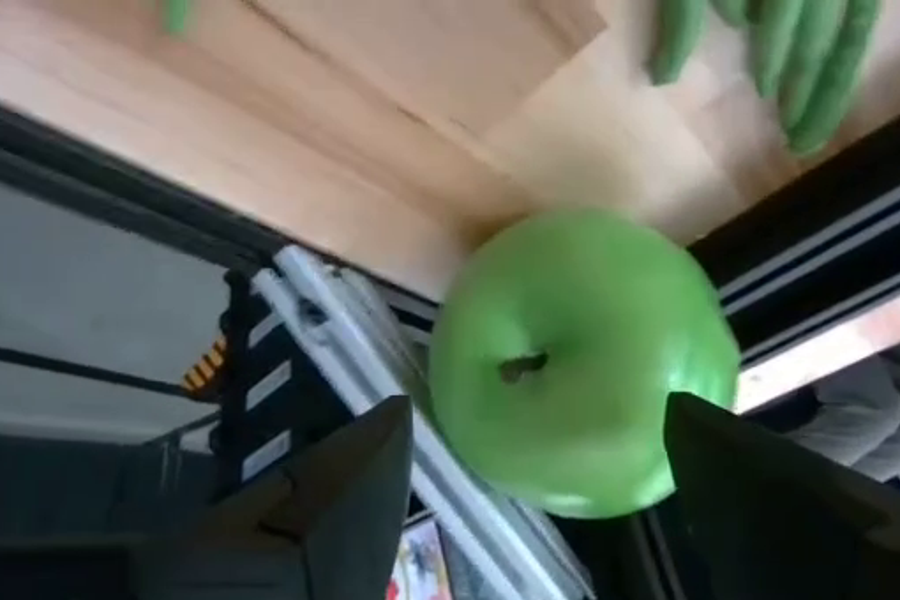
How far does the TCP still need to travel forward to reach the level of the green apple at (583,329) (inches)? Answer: 1 inch
